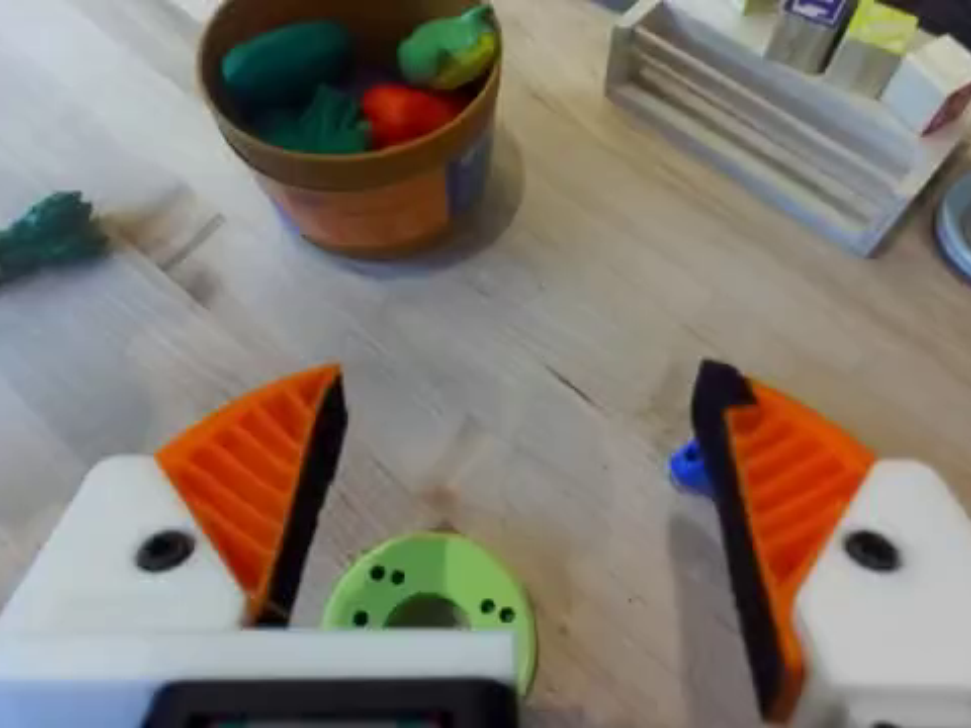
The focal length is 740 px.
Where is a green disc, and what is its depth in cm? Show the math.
Pixel: (427, 579)
Edge pixels: (350, 567), (535, 631)
Size in pixels = √((535 − 350)² + (631 − 567)²) = 196 px
True size ≈ 8.0 cm
Depth = focal length × true size / size in pixels = 740 × 8.0 / 196 = 30.2 cm
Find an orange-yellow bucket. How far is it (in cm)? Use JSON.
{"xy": [375, 203], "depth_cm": 33.9}
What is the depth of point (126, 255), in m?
0.404
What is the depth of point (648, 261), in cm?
40.3
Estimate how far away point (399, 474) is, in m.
0.351
